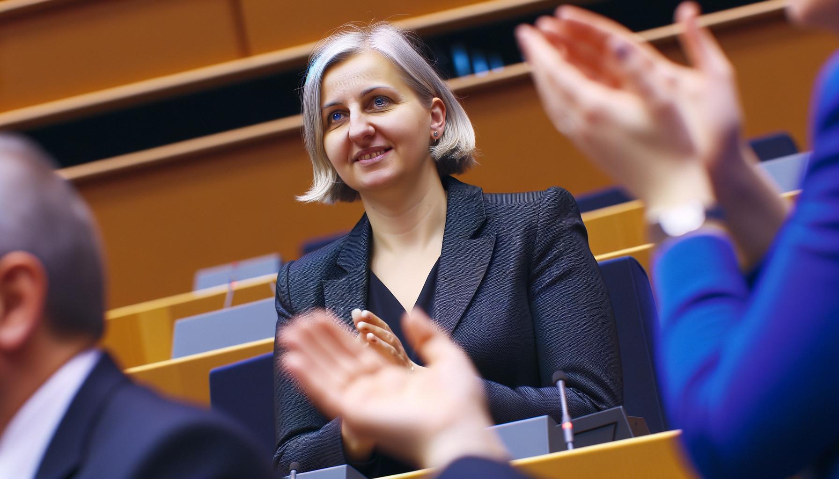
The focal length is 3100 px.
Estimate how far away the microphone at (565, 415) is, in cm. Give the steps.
Opposite edges: (557, 370), (569, 449)
True span parallel to the image plane ≈ 9.4 cm
Apparent span = √((569 - 557)² + (449 - 370)²) = 80 px
Depth = focal length × true span / apparent span = 3100 × 9.4 / 80 = 364.2 cm
